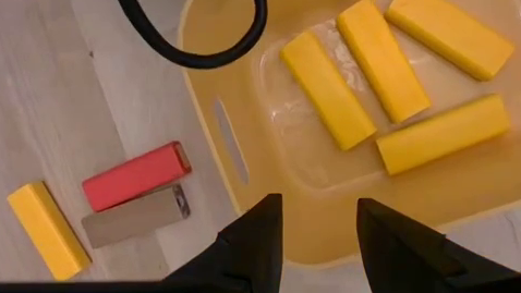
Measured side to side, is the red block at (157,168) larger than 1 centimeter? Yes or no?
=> yes
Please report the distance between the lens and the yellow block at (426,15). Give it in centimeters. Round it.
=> 21 centimeters
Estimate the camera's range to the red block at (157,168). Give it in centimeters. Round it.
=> 24 centimeters
